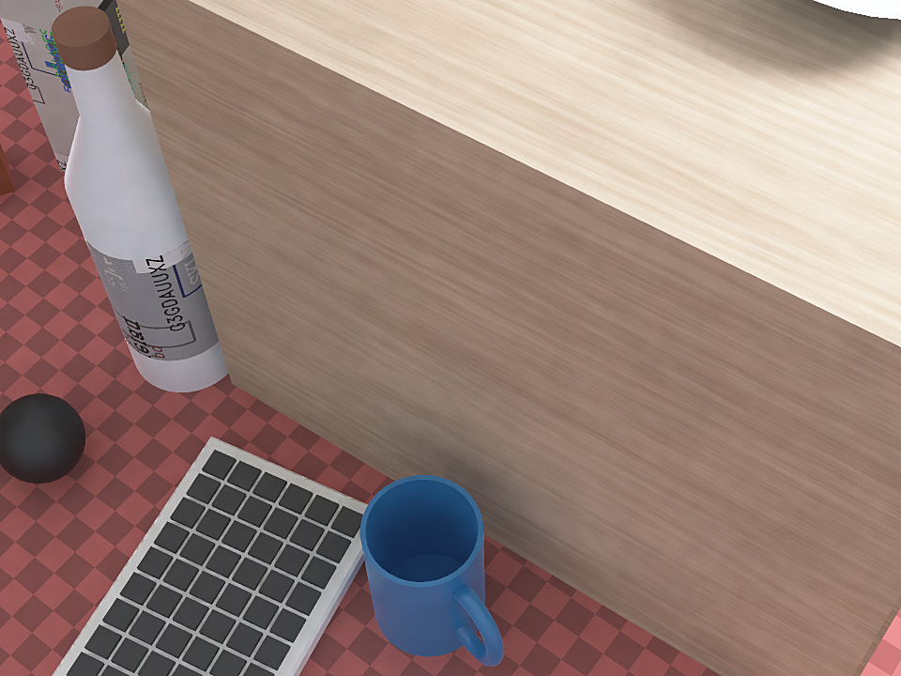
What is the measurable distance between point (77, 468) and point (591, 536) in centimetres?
35.1

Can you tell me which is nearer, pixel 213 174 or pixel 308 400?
pixel 213 174

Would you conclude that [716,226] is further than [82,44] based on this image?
No

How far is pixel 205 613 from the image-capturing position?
85.0 cm

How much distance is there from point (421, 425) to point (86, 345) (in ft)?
0.94

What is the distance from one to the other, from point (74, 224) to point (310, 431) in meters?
0.26

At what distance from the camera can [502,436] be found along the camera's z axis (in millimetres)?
772

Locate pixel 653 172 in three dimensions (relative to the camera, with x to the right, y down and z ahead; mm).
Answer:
(82, -67, 569)

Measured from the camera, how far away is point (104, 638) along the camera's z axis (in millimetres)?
843

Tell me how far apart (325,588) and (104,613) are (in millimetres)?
134

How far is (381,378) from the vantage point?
0.81m

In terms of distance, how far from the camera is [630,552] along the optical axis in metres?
0.79

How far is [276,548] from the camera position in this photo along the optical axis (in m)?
0.87

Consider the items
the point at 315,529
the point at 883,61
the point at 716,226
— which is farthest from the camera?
the point at 315,529

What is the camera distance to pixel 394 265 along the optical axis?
70.2 cm

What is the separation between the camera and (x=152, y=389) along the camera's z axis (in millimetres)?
960

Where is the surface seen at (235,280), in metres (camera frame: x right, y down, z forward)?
(-0.127, -0.034, 0.830)

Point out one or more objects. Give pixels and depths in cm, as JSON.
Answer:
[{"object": "ball", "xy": [40, 438], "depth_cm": 88.0}, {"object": "mug", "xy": [425, 549], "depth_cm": 87.6}]
